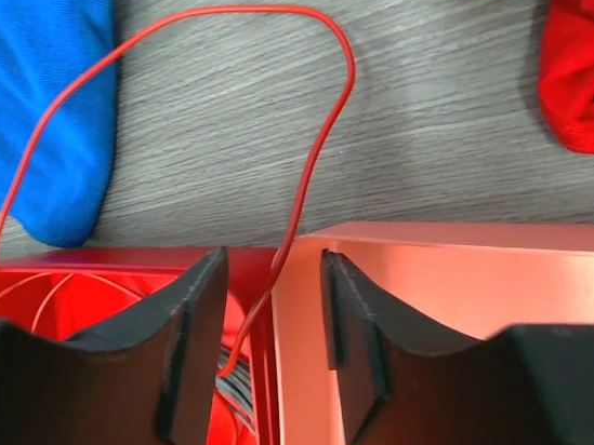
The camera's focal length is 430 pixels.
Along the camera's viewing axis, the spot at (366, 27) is 18.4 cm out.
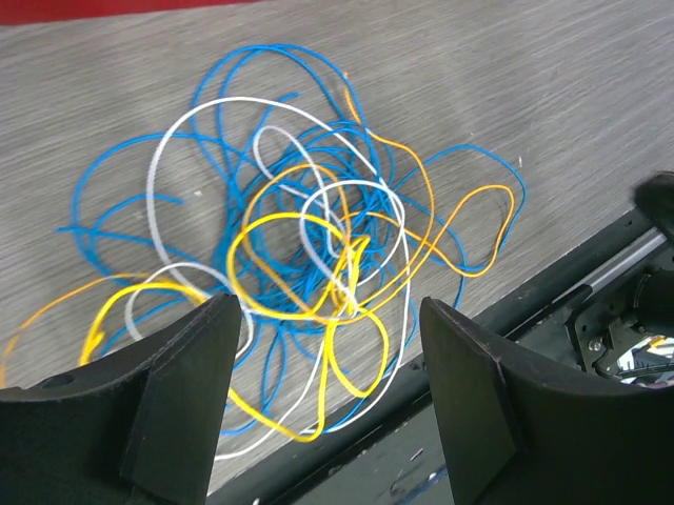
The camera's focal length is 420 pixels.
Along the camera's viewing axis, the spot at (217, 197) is 24.3 cm out.
